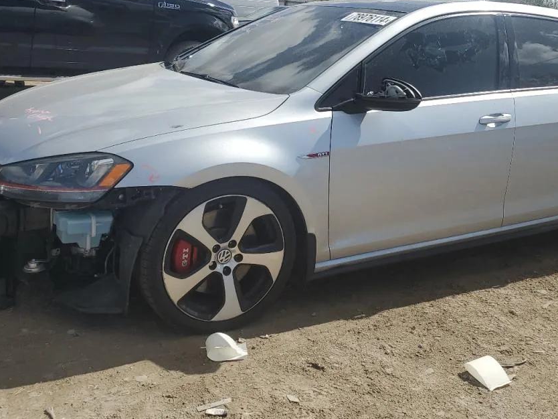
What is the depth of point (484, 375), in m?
3.04
